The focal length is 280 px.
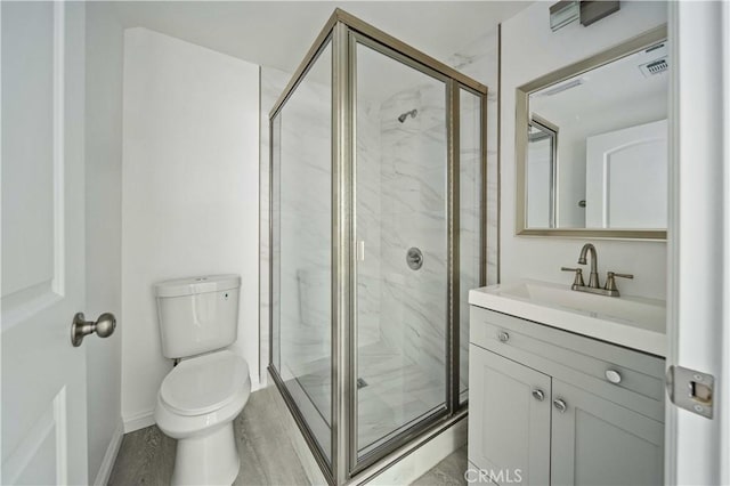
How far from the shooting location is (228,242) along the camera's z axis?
1.88 metres

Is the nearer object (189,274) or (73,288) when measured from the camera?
(73,288)

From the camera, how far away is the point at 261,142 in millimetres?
1965

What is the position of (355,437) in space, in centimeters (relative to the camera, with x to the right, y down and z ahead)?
(-4, 81, 117)

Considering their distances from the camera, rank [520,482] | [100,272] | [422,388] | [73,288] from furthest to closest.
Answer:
[422,388] > [100,272] > [520,482] > [73,288]

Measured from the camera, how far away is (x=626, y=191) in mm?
1186

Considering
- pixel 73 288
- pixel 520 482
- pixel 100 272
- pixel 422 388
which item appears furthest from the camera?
pixel 422 388

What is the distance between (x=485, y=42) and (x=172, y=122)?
6.37 ft

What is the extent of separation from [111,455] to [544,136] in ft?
8.87

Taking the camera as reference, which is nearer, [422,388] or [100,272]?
[100,272]

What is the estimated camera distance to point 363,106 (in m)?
1.24

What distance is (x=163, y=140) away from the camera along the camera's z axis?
65.9 inches

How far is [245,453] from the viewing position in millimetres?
1464

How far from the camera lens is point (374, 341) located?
1444 mm

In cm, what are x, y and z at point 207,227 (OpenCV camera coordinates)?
(-101, -10, 181)

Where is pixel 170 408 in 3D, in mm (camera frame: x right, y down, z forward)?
(-804, 686, 1165)

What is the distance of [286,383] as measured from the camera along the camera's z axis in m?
1.76

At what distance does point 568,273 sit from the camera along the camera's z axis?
4.46 ft

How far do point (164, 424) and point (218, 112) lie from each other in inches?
68.5

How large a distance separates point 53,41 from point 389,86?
1.27 metres

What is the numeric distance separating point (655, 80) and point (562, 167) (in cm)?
42

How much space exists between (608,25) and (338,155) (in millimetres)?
1319
